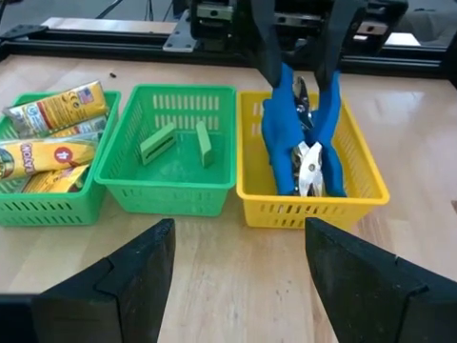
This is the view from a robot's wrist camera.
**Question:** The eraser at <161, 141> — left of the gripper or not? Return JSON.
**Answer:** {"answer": true}

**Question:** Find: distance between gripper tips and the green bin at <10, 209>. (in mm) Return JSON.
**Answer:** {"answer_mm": 225}

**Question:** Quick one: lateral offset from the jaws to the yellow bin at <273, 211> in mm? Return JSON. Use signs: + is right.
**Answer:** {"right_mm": 40}

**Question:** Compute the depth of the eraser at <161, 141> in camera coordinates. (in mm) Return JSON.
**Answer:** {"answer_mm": 341}

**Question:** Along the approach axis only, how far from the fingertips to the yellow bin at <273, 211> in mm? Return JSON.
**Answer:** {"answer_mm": 123}

